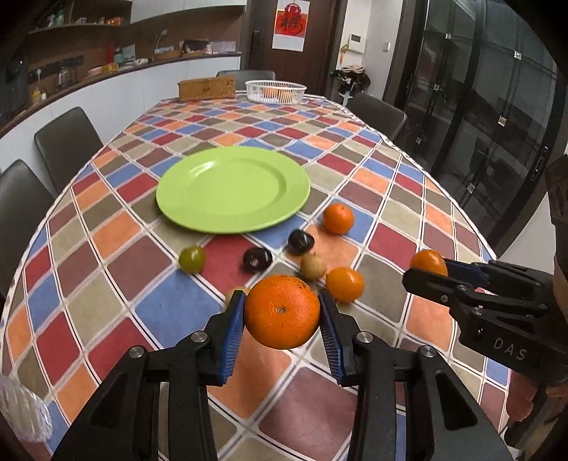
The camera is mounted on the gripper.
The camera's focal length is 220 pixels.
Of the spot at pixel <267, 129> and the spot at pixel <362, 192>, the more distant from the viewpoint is the spot at pixel <267, 129>.
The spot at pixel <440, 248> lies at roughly 278 mm from the camera.
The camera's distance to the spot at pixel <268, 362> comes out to 160 mm.
